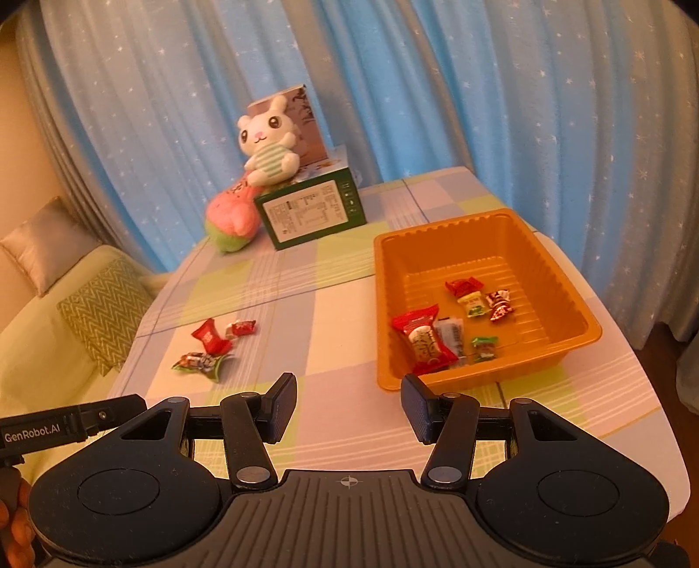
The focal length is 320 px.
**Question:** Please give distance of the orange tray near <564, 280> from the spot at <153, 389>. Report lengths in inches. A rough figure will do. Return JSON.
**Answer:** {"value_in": 24}

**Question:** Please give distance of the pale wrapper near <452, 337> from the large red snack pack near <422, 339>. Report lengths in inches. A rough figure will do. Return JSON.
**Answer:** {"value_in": 2}

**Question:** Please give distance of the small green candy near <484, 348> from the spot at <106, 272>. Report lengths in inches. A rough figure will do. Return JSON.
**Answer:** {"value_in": 58}

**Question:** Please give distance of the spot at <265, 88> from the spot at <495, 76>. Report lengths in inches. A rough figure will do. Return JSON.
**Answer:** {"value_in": 25}

